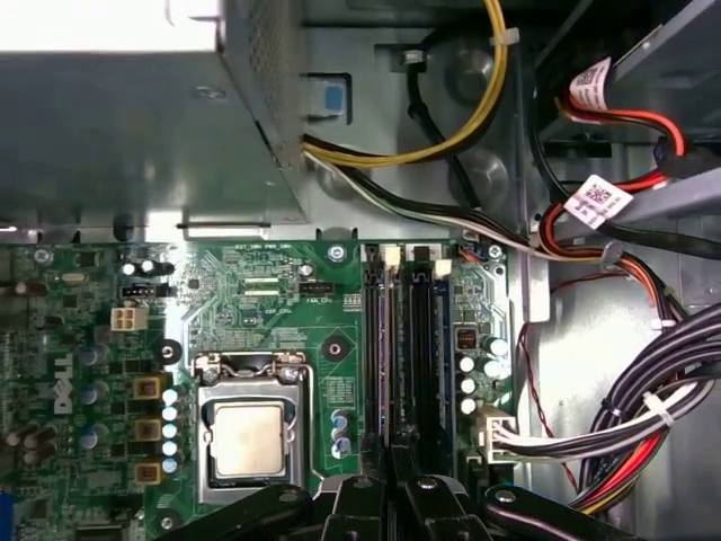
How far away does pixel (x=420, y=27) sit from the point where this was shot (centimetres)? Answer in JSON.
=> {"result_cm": 22.2}
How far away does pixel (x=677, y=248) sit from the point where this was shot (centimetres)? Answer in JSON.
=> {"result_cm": 14.3}
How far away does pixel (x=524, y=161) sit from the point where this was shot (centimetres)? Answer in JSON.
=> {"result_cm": 21.6}
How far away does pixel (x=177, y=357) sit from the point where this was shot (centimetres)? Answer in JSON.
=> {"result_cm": 19.9}
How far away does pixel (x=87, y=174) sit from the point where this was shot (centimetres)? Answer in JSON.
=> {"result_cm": 12.4}
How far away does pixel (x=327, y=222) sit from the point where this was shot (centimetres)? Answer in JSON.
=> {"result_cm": 21.6}
